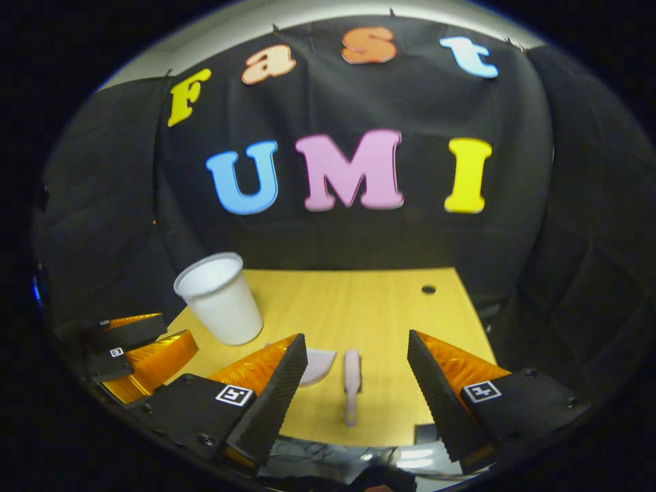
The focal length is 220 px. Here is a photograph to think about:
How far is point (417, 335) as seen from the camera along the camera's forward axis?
0.122 meters

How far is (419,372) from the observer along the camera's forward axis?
0.336ft

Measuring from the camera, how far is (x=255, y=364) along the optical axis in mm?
96

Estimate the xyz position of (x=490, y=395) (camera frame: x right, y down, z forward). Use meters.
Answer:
(0.060, 0.065, 0.046)

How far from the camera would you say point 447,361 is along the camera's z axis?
0.087m

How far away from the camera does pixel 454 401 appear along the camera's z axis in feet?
0.179

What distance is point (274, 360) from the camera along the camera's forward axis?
104mm

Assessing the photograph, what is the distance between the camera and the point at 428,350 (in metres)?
0.102

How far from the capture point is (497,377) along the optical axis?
0.056m

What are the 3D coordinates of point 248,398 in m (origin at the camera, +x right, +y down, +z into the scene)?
(-0.034, 0.066, 0.062)
